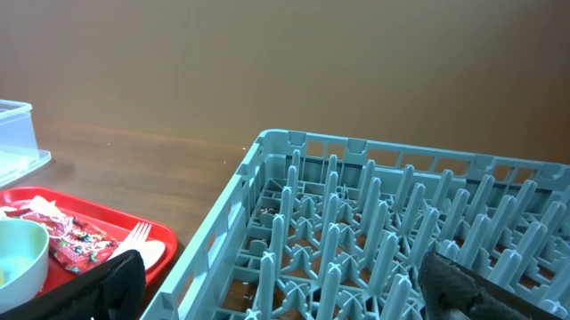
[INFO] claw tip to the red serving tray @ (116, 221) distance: 35.9 centimetres.
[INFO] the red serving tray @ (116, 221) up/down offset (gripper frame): Down: 16.0 centimetres.
